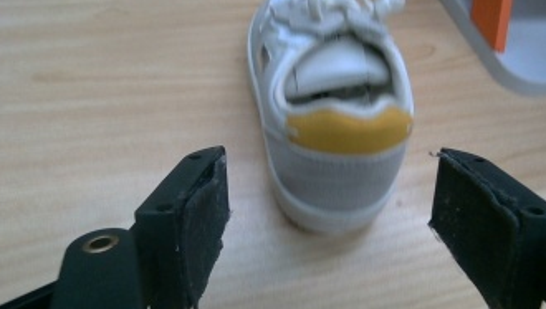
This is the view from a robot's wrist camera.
(1) the spot at (328, 256) or the spot at (533, 20) nearer to camera
Solution: the spot at (328, 256)
(2) What's the depth of the spot at (290, 199) in this frame in inches?
Solution: approx. 6.1 in
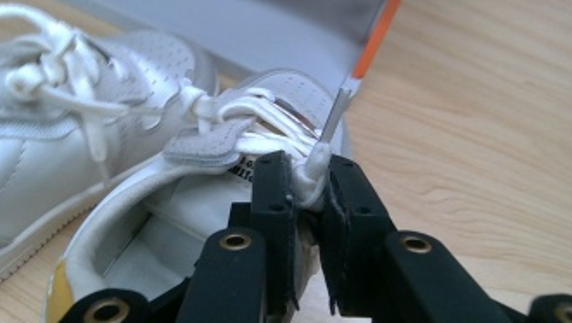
(3) the spot at (377, 247) or the spot at (311, 26) nearer to camera
Solution: the spot at (377, 247)
(4) What's the depth of the spot at (550, 11) in this frame in inches?
Solution: approx. 14.2 in
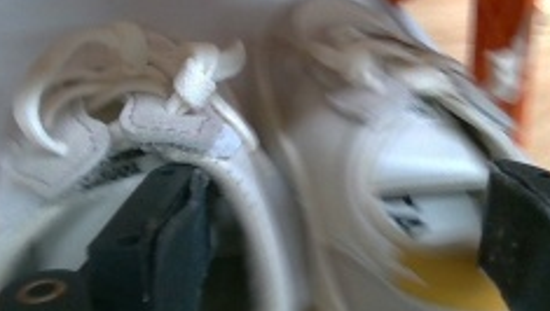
(5) the spot at (272, 92) or the spot at (450, 22) nearer to camera
Solution: the spot at (272, 92)
(6) What's the depth of the spot at (502, 141) in this frame in inches?
Solution: approx. 5.6 in
